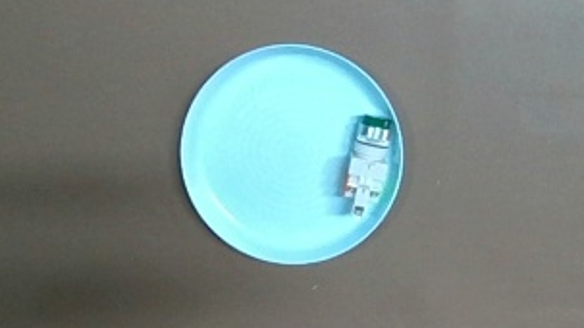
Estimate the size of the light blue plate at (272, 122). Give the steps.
True size ≈ 18.4 cm
Edges: (182, 154), (401, 154)
Size in the image = 401 - 182 = 219 px
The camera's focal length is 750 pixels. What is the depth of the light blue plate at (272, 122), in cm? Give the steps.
Distance from the camera = focal length · true size / size in the image = 750 · 18.4 / 219 = 63.0 cm
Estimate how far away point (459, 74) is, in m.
0.62
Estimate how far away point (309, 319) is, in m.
0.66
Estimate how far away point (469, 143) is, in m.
0.63
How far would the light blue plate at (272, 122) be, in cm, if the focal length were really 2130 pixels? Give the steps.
Distance from the camera = focal length · true size / size in the image = 2130 · 18.4 / 219 = 179.0 cm
